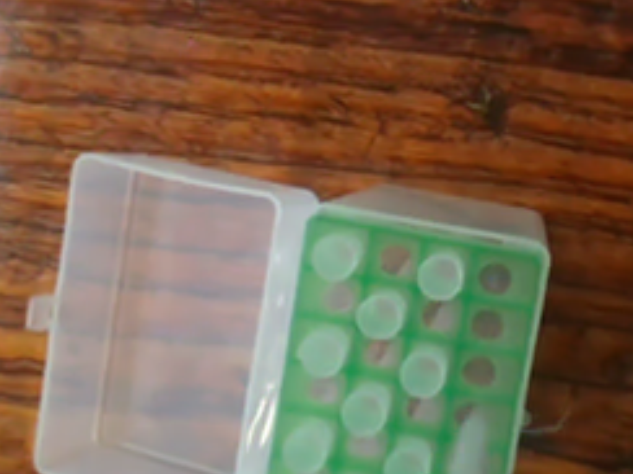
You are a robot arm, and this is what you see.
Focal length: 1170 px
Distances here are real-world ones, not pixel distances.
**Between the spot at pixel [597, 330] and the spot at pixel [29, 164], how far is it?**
27.6 centimeters.

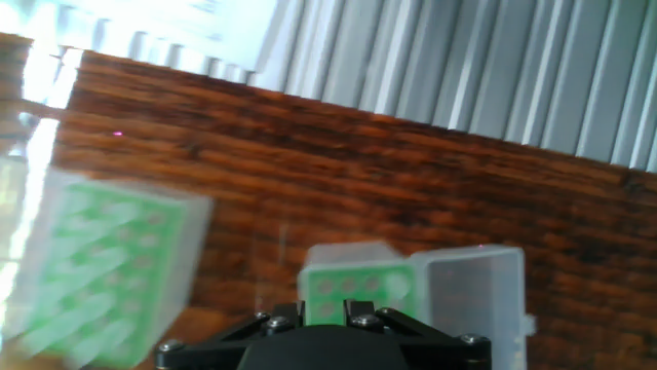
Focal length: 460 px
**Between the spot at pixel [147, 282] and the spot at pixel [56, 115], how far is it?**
24.0 centimeters.

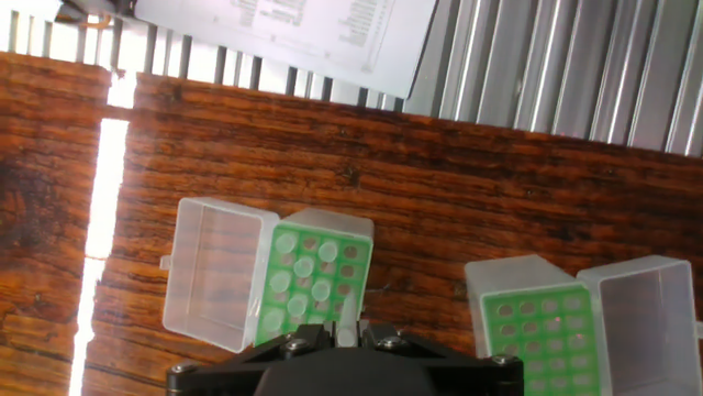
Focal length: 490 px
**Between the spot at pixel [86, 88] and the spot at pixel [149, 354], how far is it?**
31.4 centimeters.

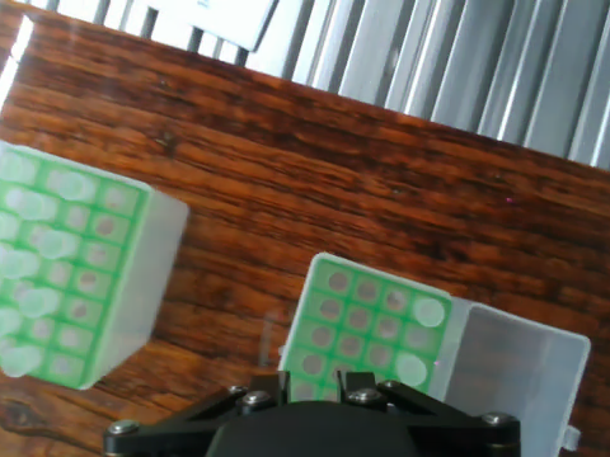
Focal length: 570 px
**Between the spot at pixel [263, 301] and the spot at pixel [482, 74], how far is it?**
26.3 centimeters.

